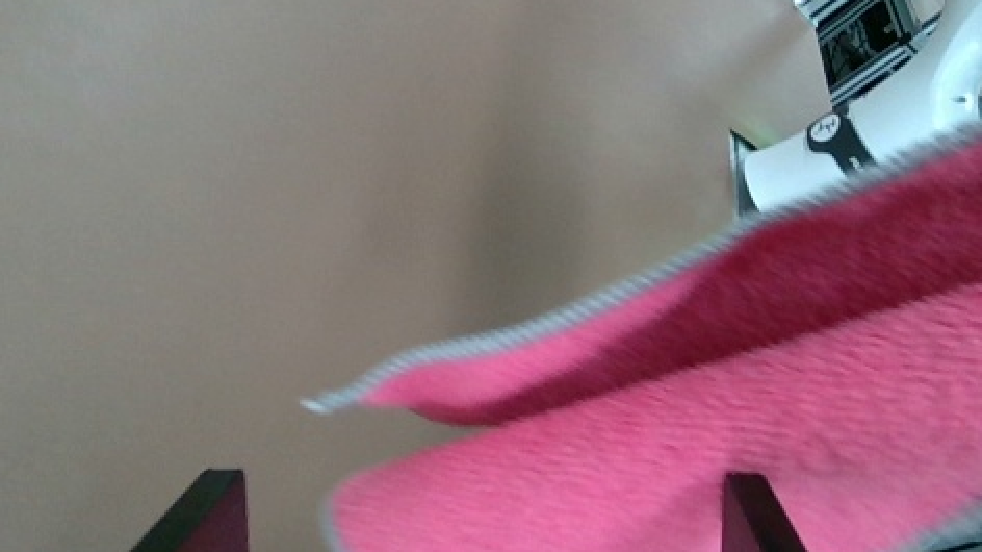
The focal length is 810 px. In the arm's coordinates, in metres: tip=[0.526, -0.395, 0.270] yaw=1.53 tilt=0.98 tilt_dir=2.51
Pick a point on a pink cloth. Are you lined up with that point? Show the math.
Pink cloth: at (845, 444)
Where the gripper would land, going straight down: (485, 490)
Offset right in the picture ≈ 0.037 m
Offset up in the picture ≈ 0.001 m
Picture right, in the arm's axes = (cos(yaw), sin(yaw)) = (cos(1.53), sin(1.53)) = (0.041, 0.999)
Picture up, in the arm's axes = (-sin(yaw), cos(yaw)) = (-0.999, 0.041)
Move = offset right × picture right + offset up × picture up = 0.037 × (0.041, 0.999) + 0.001 × (-0.999, 0.041) = (0.001, 0.037) m
New position = tip + move = (0.526, -0.395) + (0.001, 0.037) = (0.527, -0.358) m
Length of the move = √(0.001² + 0.037²) = 0.037 m
Lined up (within 0.02 m)? 0.037 ≥ 0.02, so no
